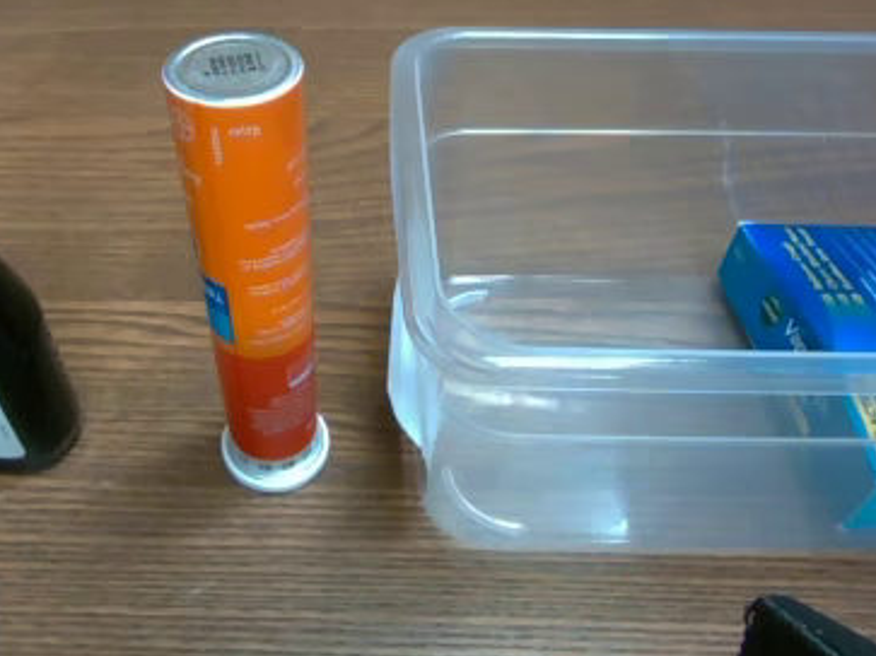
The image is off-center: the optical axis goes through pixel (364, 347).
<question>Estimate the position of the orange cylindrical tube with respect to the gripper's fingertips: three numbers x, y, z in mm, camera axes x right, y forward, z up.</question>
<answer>[-24, 54, 85]</answer>
